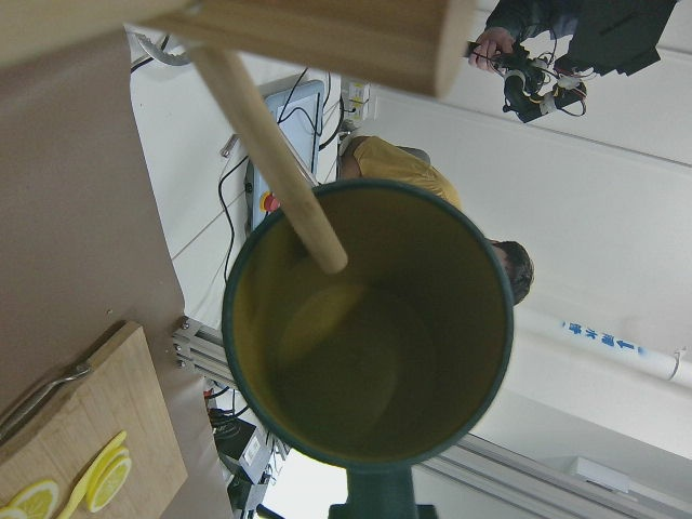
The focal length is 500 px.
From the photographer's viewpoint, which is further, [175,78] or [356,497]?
[175,78]

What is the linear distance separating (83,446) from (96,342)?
9.9 centimetres

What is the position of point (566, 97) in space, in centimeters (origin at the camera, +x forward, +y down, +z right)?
(91.3, -30.0, 39.9)

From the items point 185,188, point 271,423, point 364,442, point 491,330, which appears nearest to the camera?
point 271,423

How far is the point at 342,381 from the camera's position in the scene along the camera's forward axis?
19.2 cm

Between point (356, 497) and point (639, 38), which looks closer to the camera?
point (356, 497)

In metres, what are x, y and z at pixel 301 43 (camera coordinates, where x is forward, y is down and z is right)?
(0.086, -0.037, -0.008)

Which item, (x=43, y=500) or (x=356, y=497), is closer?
(x=356, y=497)

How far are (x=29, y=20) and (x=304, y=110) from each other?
885 mm

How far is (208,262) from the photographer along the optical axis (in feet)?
2.682

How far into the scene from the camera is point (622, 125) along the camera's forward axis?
212.6cm

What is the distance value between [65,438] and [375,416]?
1.250ft

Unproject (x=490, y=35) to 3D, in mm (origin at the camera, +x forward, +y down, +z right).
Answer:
(1103, -500, 316)

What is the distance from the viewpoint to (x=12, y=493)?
403 millimetres

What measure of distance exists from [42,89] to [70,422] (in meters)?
0.283

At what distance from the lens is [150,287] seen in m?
0.518

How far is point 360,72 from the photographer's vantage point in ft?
0.282

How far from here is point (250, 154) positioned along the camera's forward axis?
124 millimetres

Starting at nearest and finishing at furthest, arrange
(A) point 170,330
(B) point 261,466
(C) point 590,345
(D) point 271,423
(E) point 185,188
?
(D) point 271,423
(A) point 170,330
(E) point 185,188
(B) point 261,466
(C) point 590,345

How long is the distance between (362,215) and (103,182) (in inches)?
13.02

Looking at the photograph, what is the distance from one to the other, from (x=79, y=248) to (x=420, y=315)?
1.091 feet

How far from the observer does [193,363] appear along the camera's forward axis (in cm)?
60.1

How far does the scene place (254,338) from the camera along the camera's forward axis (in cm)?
15.4
